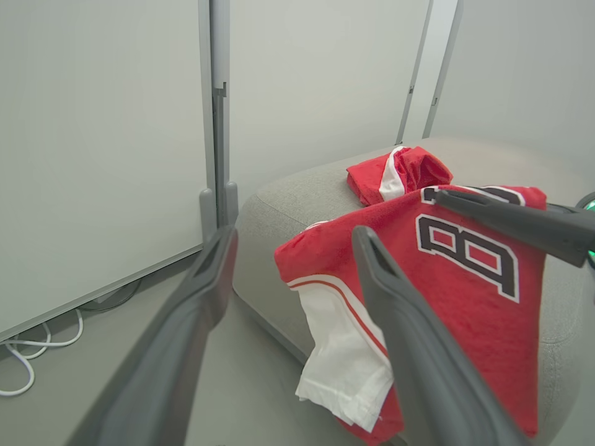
**Which of these two is further from the camera: the spot at pixel (326, 310), the spot at pixel (115, 248)?
[A] the spot at pixel (326, 310)
[B] the spot at pixel (115, 248)**
[B] the spot at pixel (115, 248)

**Report the depth value at the spot at pixel (433, 233).
[A] 18.7 cm
[B] 88.8 cm
[C] 8.6 cm
[D] 40.8 cm**
[A] 18.7 cm

**Checking: how far is the spot at pixel (312, 371) from my camera right now?
[A] 26.0 cm
[B] 52.5 cm**
[A] 26.0 cm

